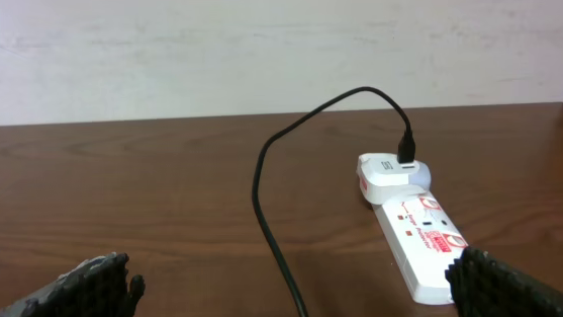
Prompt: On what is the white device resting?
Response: The white device is resting on a brown wooden surface.

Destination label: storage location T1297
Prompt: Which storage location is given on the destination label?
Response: Storage location T1297.

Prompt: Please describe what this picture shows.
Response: A white plastic device with red markings rests on a brown wooden surface with a black cable plugged into its top, in front of a pale wall, and dark gripper fingers are visible at the lower edges.

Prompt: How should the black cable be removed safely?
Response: Grasp it by its connector and pull gently while steadying the white device, rather than tugging on the cord.

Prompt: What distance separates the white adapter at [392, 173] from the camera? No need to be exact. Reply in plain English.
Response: 36 cm.

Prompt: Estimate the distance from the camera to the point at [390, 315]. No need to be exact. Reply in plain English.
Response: Roughly 26 cm.

